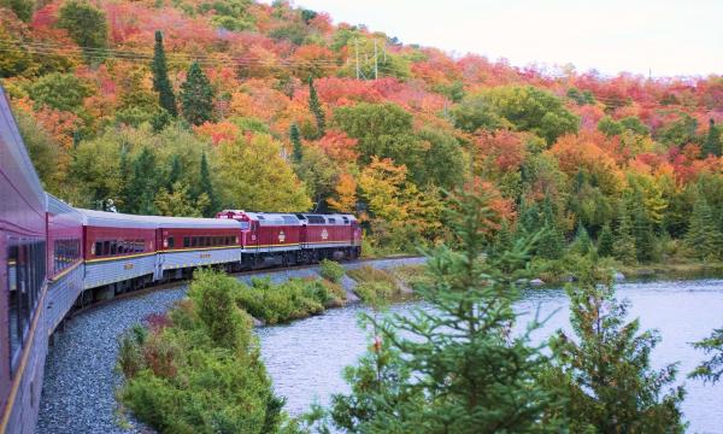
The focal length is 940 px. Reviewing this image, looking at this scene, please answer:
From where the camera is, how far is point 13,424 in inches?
285

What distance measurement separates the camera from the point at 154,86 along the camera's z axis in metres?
78.4

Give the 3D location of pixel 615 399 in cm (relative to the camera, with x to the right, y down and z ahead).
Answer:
(336, 242, 1245)

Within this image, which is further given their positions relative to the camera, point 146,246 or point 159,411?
point 146,246

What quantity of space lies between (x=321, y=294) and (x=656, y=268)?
38.4 meters

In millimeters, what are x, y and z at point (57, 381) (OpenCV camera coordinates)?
(-5208, 2815, 16109)

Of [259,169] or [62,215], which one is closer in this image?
[62,215]

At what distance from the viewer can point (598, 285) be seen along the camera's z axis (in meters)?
14.0

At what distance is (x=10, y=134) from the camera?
8547mm

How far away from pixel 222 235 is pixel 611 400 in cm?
3040

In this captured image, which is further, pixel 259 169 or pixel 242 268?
pixel 259 169

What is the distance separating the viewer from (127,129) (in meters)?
64.1

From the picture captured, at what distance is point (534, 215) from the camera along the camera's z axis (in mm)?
71000

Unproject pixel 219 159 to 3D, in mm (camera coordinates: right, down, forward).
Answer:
(-8711, -3521, 57906)

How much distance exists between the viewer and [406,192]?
2749 inches

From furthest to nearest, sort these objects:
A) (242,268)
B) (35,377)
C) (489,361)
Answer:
(242,268), (35,377), (489,361)

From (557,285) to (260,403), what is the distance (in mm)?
43891

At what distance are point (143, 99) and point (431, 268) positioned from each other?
235 feet

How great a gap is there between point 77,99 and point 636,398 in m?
67.5

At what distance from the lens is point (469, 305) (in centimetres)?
790

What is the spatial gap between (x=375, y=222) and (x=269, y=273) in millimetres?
23796

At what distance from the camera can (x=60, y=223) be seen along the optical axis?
1766 centimetres

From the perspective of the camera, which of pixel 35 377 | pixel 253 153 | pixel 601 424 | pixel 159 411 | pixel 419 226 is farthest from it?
pixel 419 226
